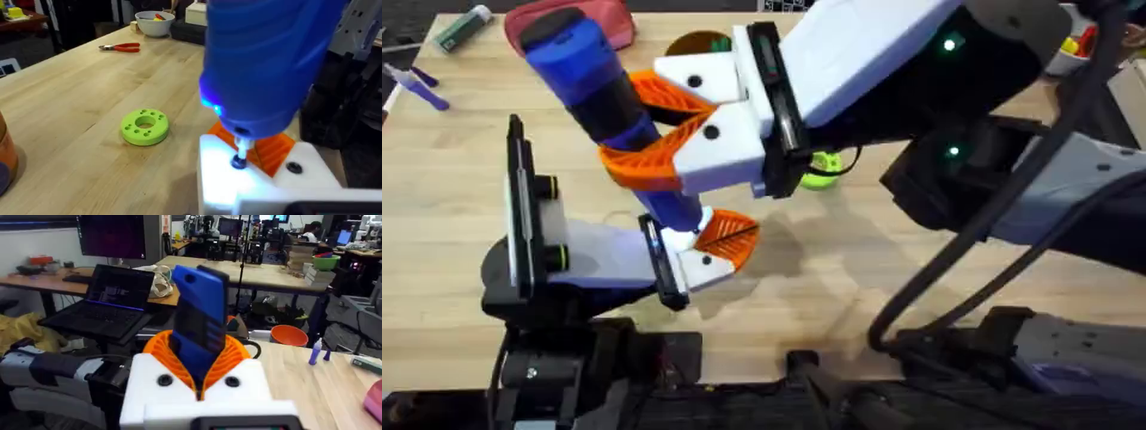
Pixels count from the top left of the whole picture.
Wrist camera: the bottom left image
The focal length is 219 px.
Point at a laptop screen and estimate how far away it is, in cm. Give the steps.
Location: (116, 292)
Endpoints: (90, 282), (149, 290)
Span in the image = √((149 - 90)² + (290 - 282)²) = 60 px
Physical span ≈ 29.1 cm
Depth = focal length × physical span / span in the image = 219 × 29.1 / 60 = 106.2 cm
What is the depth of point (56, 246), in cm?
203.3
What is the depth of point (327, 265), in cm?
182.2
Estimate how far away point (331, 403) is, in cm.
59.3
